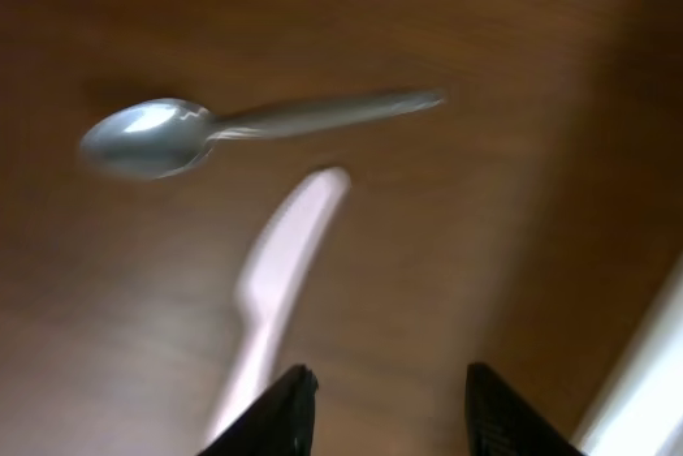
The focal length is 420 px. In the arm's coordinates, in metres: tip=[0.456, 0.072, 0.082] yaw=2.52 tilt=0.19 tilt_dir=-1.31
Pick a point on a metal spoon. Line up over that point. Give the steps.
Metal spoon: at (155, 137)
Where the gripper would land: (421, 246)
Offset right in the image ≈ -0.112 m
Offset up in the image ≈ 0.043 m
Image right, in the arm's axes = (cos(yaw), sin(yaw)) = (cos(2.52), sin(2.52)) = (-0.813, 0.582)
Image up, in the arm's axes = (-sin(yaw), cos(yaw)) = (-0.582, -0.813)
Move = offset right · image right + offset up · image up = -0.112 · (-0.813, 0.582) + 0.043 · (-0.582, -0.813) = (0.066, -0.100) m
Goal = tip + move = (0.456, 0.072) + (0.066, -0.100) = (0.522, -0.028) m
Length of the move = √(0.066² + (-0.100)²) = 0.120 m
Already lined up (within 0.02 m)? 0.120 ≥ 0.02, so no
